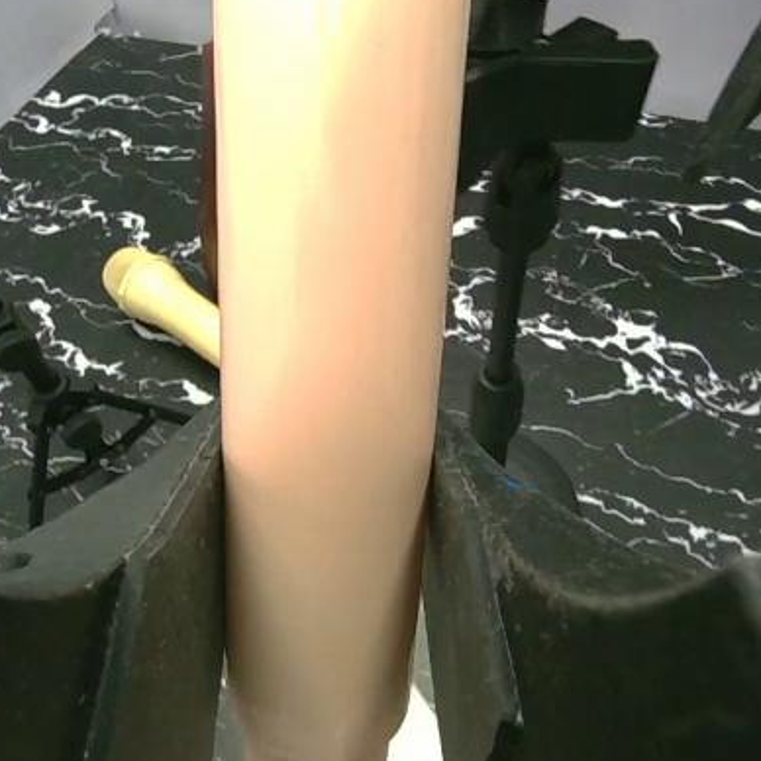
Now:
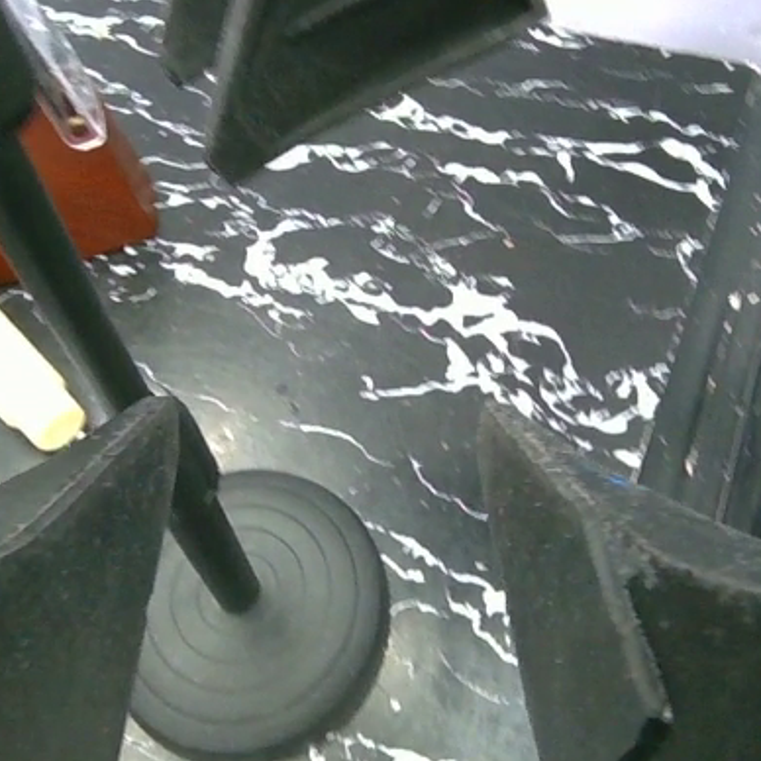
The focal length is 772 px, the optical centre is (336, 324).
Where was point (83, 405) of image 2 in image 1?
hidden
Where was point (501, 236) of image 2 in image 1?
[639, 279]
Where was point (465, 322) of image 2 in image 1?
[629, 344]
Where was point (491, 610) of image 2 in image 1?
[696, 539]
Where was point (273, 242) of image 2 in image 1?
[469, 293]
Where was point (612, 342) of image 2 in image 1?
[738, 352]
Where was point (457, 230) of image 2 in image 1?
[606, 276]
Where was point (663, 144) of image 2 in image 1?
[743, 201]
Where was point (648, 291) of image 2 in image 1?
[755, 313]
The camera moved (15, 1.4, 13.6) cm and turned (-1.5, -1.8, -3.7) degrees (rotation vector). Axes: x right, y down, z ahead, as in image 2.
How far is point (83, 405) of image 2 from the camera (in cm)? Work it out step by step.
In image 1: hidden, so can't triangulate
Estimated depth ≈ 36.3 cm
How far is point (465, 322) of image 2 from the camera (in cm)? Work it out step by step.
In image 1: (629, 344)
Lens distortion: small
Without the rotation = (629, 344) rotated by (1.5, 1.8, 3.7) degrees = (656, 344)
Disparity in x = 656 - 465 = 191 px
Pixels from centre = 656 - 336 = 320 px
Depth = (focal length × move right - pixels from centre × move ahead) / disparity = (772 × 15 - 320 × 13.6) / 191 = (11580 - 4352) / 191 = 7228 / 191 = 37.8 cm
